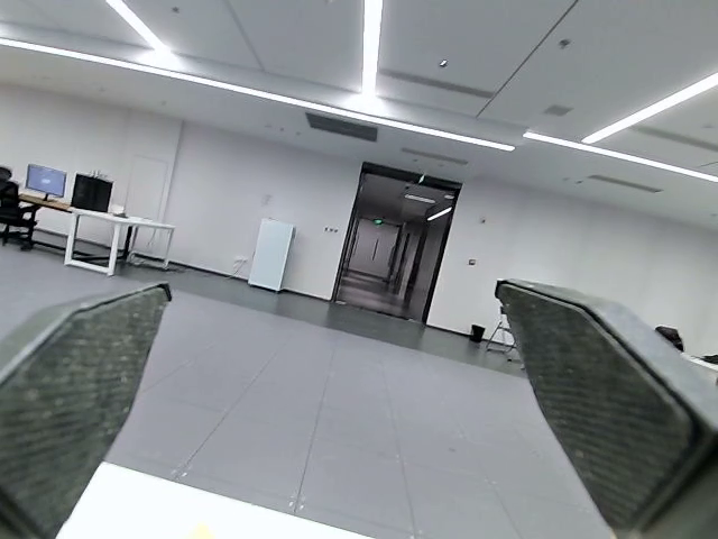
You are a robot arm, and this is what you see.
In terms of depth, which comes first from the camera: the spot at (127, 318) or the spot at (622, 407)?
the spot at (622, 407)
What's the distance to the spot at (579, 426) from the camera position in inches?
2.6 in
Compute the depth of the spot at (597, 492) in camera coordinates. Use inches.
2.4 in
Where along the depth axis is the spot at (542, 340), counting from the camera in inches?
3.0 in
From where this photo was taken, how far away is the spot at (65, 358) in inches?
2.3 in
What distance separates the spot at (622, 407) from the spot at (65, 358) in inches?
3.6 in
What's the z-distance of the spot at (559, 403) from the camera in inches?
2.8 in
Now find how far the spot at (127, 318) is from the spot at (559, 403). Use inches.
3.8 in
